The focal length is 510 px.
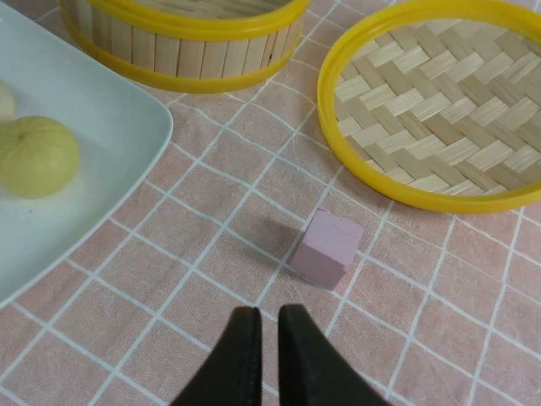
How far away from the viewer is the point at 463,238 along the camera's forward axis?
0.399 meters

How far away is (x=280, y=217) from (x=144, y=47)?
0.170 m

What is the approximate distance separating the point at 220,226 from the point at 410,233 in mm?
144

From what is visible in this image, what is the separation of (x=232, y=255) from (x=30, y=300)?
12.8 centimetres

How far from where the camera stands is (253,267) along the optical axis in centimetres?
34.5

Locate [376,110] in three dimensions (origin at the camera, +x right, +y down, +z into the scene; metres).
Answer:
(0.092, -0.080, 0.452)

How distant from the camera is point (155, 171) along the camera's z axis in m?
0.374

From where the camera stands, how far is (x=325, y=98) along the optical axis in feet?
1.462

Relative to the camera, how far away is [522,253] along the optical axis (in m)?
0.404

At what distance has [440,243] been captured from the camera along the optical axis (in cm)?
39.1

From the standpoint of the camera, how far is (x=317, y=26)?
523 mm

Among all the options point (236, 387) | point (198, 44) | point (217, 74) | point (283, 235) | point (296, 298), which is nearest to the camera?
point (236, 387)

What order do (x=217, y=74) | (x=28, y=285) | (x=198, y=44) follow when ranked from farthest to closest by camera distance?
(x=217, y=74), (x=198, y=44), (x=28, y=285)

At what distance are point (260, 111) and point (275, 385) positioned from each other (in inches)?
8.92

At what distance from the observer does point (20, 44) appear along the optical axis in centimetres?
41.0

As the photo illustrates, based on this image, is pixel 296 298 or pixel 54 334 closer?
pixel 54 334

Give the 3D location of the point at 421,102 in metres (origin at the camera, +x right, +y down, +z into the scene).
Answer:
(0.132, -0.088, 0.459)

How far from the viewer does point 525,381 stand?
0.339 metres

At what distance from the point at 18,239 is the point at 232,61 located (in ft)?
0.699

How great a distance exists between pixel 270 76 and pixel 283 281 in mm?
203

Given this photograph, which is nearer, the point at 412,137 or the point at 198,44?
the point at 198,44

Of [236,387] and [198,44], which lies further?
[198,44]

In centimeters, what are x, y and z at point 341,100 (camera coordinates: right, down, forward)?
(6.2, -9.0, 45.4)
